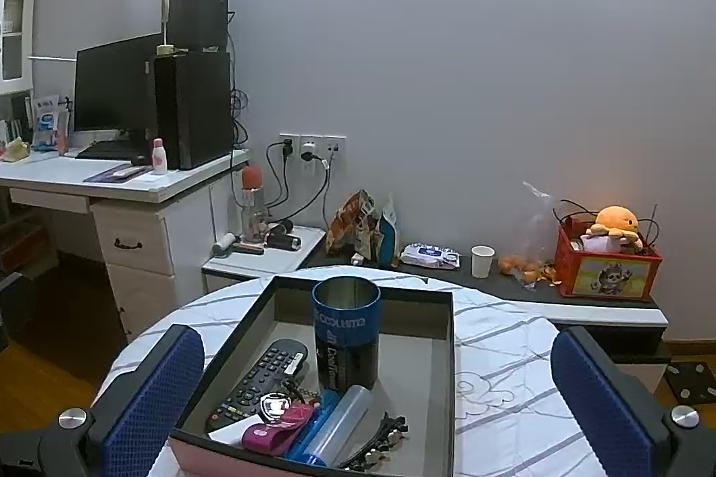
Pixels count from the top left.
**Question:** In the camera's image, would moving the dark clip straight to the left head it toward the black remote?
A) yes B) no
**Answer:** A

**Question:** Suppose the black remote is to be moved into the dark clip's column of the photo. Is the needed shift toward the left?
A) no B) yes
**Answer:** A

